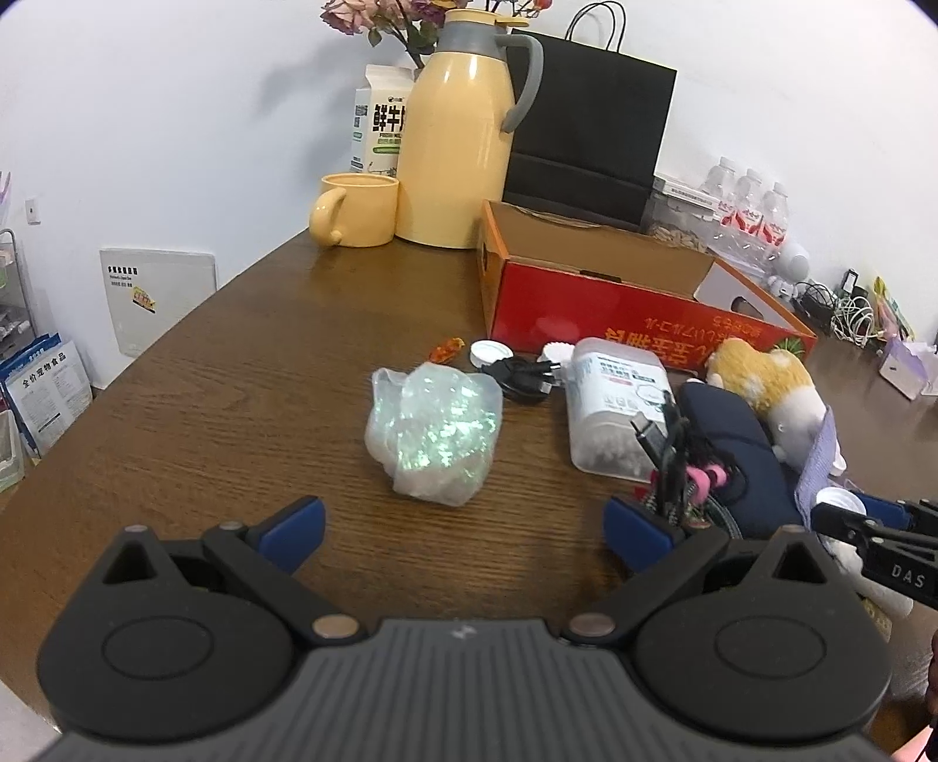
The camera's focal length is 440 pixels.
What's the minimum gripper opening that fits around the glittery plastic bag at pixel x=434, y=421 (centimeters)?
about 5 centimeters

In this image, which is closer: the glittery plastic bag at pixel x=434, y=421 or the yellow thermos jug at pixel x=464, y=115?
the glittery plastic bag

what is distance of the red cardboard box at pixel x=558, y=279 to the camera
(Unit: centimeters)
about 30 centimeters

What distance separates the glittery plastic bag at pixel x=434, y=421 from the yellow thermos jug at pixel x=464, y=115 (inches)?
about 16 inches

